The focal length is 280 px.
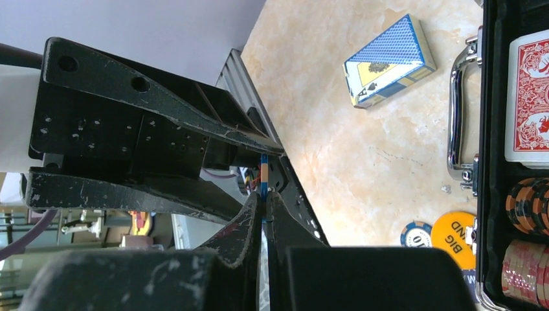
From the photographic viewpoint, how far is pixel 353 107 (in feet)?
1.193

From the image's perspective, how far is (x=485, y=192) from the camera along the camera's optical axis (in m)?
0.206

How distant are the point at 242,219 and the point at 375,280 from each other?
0.244 feet

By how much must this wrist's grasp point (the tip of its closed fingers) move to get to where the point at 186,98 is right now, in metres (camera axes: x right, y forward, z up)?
(-0.051, 0.024, 0.057)

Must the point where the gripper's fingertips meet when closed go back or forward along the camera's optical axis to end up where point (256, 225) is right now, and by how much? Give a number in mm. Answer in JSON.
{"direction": "back", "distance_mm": 52}

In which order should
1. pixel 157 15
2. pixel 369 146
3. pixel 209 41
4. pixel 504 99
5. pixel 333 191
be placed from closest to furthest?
pixel 504 99
pixel 369 146
pixel 333 191
pixel 157 15
pixel 209 41

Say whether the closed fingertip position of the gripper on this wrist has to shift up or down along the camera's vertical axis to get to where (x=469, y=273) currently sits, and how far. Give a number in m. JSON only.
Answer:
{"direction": "down", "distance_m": 0.079}

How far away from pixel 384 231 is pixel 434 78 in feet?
0.554

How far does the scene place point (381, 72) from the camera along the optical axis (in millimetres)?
307

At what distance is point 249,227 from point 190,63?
674mm

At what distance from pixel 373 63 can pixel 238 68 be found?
403 millimetres

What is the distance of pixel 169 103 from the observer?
0.478 feet

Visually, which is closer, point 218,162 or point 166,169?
point 166,169

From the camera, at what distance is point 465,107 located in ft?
0.834

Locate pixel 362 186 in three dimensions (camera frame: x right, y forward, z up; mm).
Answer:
(106, 340, -35)

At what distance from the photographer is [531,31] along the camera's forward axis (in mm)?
213

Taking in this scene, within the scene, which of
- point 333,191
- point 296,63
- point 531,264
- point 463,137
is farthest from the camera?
point 296,63

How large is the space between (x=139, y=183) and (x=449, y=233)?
0.844 ft

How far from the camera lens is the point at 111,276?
3.1cm

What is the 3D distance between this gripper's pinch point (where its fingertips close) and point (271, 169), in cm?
34.5

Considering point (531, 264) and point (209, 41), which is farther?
point (209, 41)

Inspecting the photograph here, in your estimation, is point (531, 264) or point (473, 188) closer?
point (531, 264)

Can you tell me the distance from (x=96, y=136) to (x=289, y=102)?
35.4cm

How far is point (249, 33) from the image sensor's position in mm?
676

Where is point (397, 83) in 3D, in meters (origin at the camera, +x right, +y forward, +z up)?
(0.131, 0.297, 0.078)

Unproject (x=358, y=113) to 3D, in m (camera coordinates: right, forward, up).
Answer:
(0.107, 0.355, 0.055)

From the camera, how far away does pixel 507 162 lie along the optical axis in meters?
0.202
